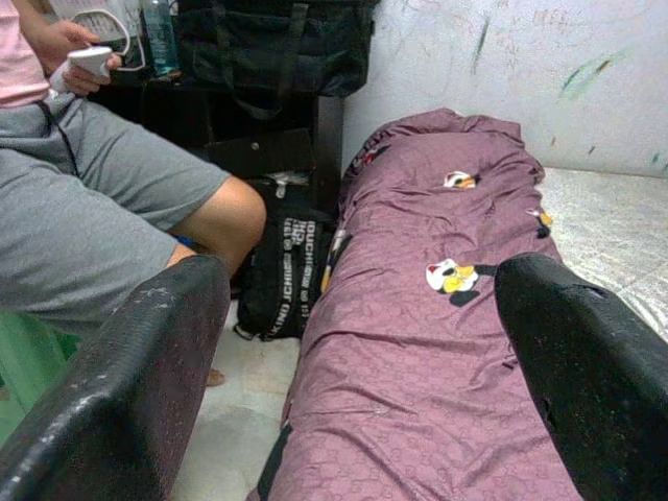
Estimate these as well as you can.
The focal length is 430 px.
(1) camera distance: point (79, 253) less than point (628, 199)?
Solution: Yes
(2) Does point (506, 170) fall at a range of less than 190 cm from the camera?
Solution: Yes
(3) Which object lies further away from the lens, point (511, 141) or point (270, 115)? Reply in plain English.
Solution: I think point (511, 141).
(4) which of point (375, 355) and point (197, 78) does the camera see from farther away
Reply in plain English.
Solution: Farther: point (197, 78)
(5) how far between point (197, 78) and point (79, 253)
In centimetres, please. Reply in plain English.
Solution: It comes to 66.2 cm.
